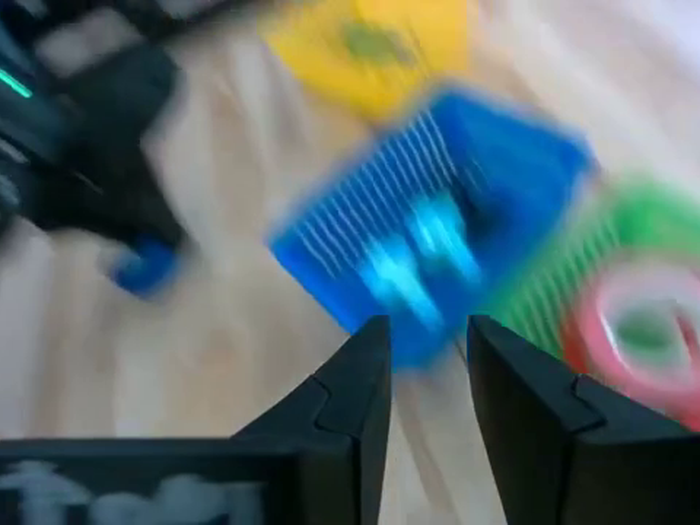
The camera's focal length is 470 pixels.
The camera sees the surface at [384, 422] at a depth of 8.4cm.
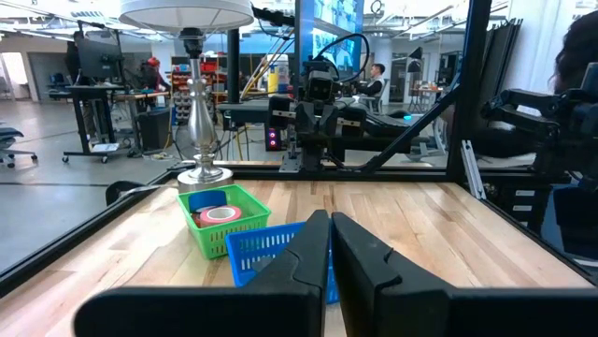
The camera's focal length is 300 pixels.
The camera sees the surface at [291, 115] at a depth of 62.5cm.
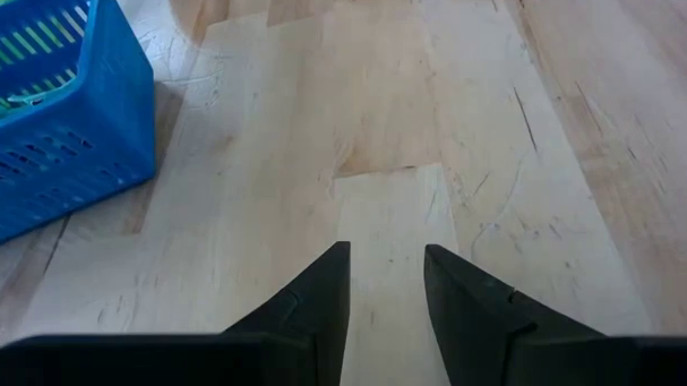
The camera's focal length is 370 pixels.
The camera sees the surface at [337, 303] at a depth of 8.0cm.
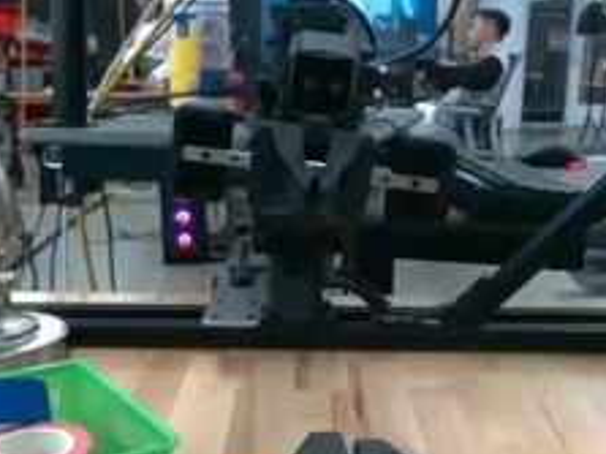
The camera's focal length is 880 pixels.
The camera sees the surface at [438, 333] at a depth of 68.2cm.
